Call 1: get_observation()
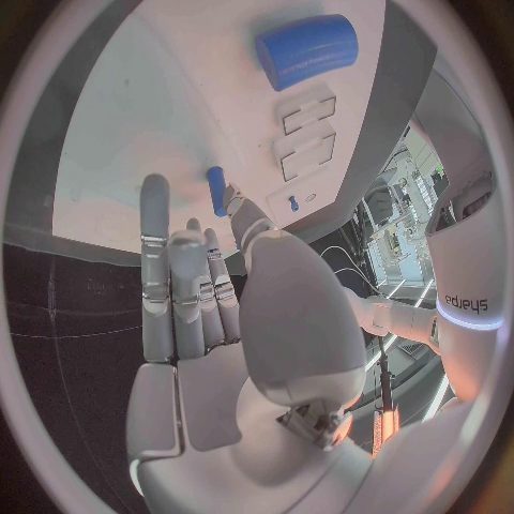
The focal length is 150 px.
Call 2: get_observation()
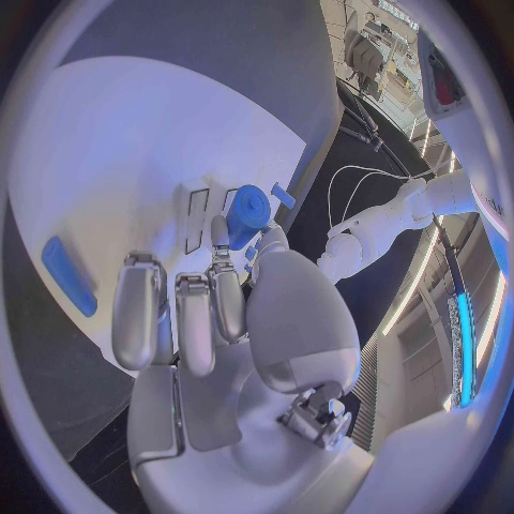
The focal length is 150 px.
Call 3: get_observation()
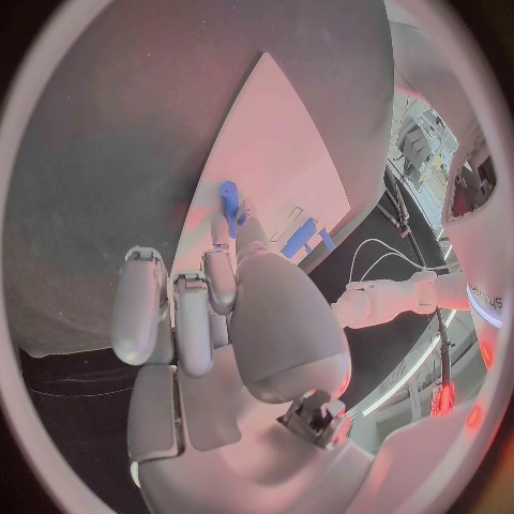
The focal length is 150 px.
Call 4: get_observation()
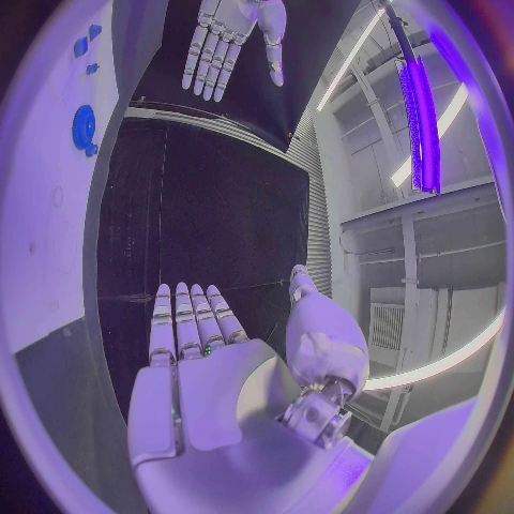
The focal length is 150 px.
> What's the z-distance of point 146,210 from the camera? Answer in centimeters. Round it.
61
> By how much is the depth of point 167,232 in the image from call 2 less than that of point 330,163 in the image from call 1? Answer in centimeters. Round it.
8
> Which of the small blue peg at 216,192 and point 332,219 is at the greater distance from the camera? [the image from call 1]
point 332,219
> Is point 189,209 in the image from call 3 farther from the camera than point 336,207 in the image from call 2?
No.
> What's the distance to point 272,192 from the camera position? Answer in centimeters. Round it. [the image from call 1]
21
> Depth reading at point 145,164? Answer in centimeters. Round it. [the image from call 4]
60
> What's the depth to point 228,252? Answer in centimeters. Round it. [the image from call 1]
39
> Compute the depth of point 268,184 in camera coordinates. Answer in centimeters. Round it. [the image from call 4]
96
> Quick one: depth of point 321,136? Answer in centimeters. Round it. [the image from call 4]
148
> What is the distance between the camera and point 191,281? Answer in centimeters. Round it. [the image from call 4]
72
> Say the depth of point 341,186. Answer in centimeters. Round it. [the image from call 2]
57
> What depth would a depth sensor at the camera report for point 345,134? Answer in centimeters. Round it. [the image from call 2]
49
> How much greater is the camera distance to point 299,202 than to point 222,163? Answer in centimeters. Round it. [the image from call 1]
13
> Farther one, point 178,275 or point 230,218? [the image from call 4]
point 230,218
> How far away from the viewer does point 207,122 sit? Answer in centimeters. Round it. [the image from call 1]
9
